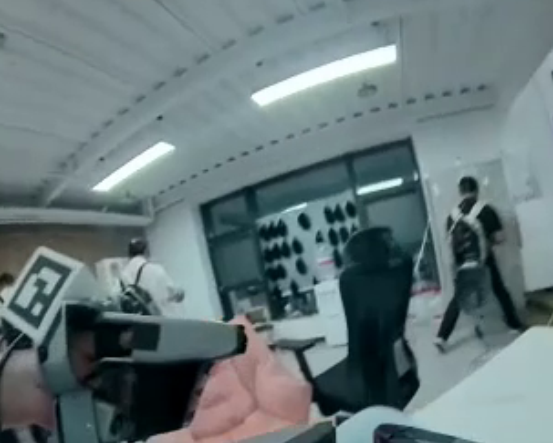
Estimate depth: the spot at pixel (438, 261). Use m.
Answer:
about 3.03 m
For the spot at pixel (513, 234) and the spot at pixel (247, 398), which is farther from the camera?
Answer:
the spot at pixel (513, 234)
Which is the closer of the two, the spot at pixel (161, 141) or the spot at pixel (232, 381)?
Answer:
the spot at pixel (232, 381)
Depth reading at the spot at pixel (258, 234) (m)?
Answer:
about 4.49 m
